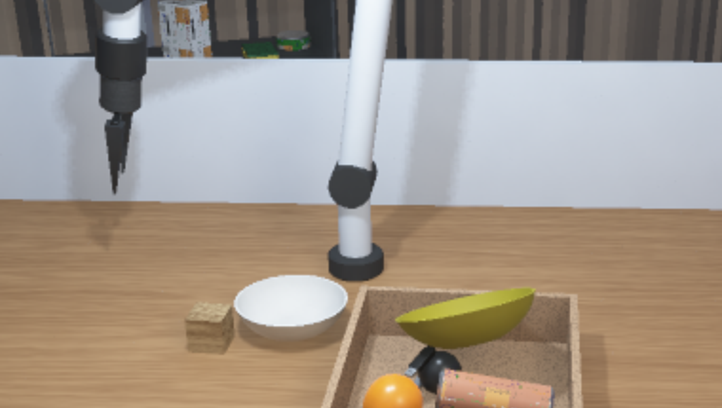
[INFO] measured depth of the bowl at x=291, y=306 (m): 1.71
[INFO] distance camera to the can at x=494, y=399 (m): 1.31
[INFO] the spot at pixel x=468, y=317 compared to the spot at pixel x=249, y=116, nearer: spot at pixel x=468, y=317
[INFO] closer: the cube at x=209, y=329 or the spot at pixel x=95, y=105: cube at x=209, y=329
[INFO] the spot at pixel x=502, y=388 depth estimate (m): 1.32
[INFO] the spot at pixel x=411, y=329 depth from viewpoint (m): 1.45
[INFO] measured depth of the spot at pixel x=671, y=285 (m): 1.76
